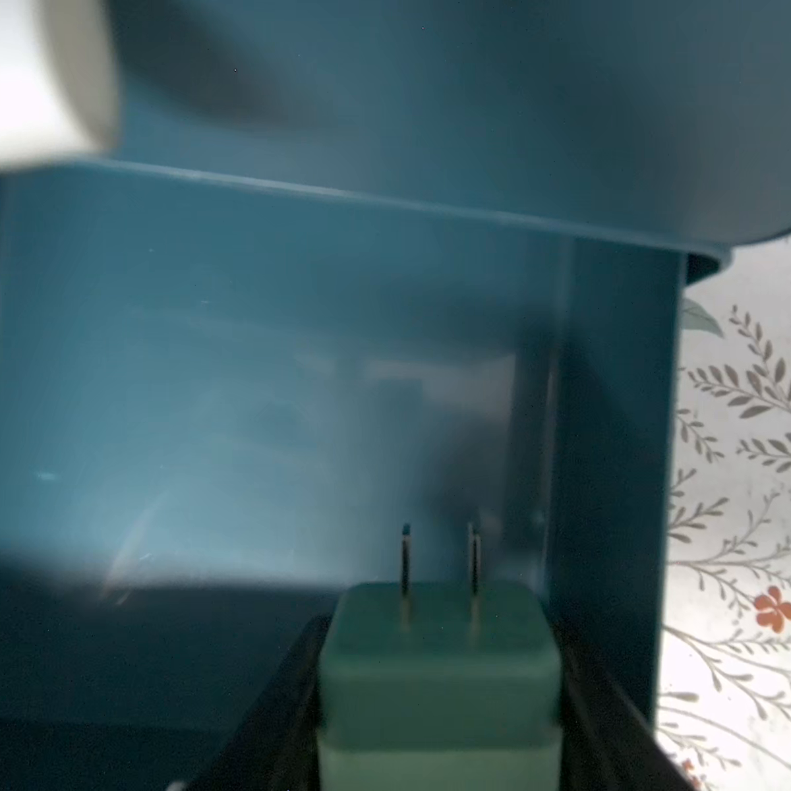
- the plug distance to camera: 6.6 centimetres.
